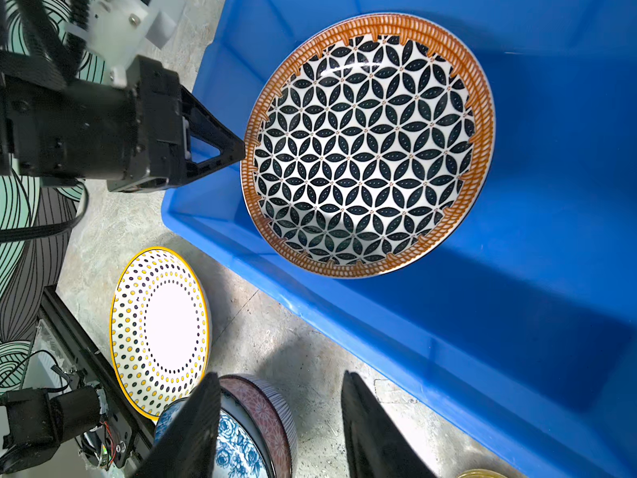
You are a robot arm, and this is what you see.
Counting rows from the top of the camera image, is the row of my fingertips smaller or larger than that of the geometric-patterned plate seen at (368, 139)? larger
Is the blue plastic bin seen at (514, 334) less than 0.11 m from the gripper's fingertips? no
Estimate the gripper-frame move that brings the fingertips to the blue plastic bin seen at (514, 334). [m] 0.171 m to the right / 0.062 m down / 0.081 m forward
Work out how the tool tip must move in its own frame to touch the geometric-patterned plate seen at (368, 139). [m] 0.084 m to the right / 0.047 m up / 0.190 m forward
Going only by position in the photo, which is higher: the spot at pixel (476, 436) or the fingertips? the fingertips
